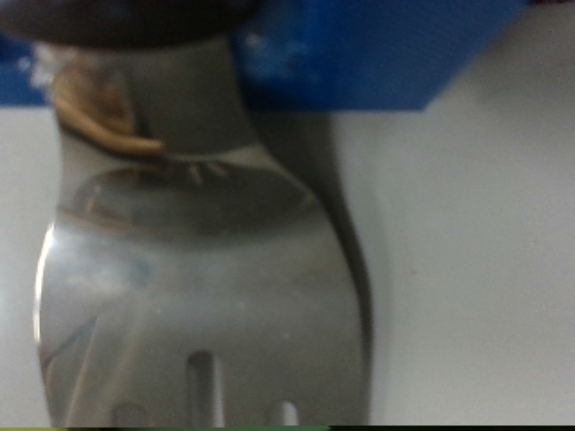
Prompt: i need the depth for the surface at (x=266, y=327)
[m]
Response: About 0.185 metres from the camera.

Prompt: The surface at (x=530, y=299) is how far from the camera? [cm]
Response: Estimated at 20.9 centimetres.

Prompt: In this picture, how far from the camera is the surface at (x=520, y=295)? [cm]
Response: 20.9 centimetres from the camera.

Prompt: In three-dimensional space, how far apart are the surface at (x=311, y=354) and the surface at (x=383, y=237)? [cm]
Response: That's roughly 5.2 centimetres.

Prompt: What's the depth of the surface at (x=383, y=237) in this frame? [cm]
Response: Around 20.7 centimetres.

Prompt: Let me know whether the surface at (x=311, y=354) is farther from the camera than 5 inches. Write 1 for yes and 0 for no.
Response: 1

